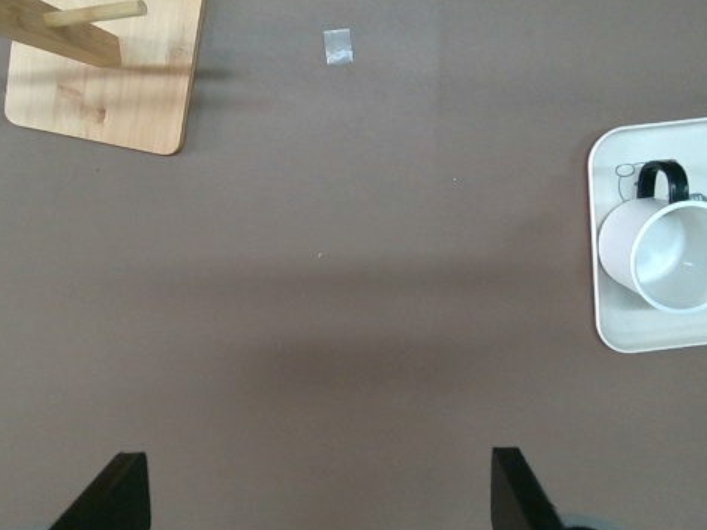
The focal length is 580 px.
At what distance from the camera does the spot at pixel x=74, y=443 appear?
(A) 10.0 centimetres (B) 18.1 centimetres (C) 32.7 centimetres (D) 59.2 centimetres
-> (D)
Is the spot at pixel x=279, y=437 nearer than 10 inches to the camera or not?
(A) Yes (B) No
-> (B)
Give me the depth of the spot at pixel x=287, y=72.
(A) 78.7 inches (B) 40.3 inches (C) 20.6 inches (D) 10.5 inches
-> (C)
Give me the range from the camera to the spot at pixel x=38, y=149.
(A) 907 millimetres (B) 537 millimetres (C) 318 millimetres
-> (B)
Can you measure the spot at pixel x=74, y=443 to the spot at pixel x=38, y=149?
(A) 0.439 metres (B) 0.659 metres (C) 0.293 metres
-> (C)
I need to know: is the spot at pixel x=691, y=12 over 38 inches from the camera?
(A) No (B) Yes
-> (A)
